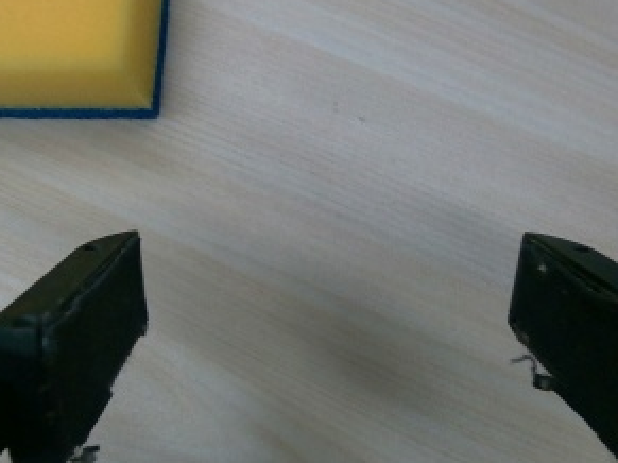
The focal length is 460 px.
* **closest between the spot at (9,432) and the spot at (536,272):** spot at (9,432)
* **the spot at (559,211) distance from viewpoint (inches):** 6.0
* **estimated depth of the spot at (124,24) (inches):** 5.0
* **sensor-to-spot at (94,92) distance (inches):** 5.3
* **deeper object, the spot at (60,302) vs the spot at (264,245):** spot at (264,245)
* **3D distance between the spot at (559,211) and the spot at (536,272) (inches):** 3.1
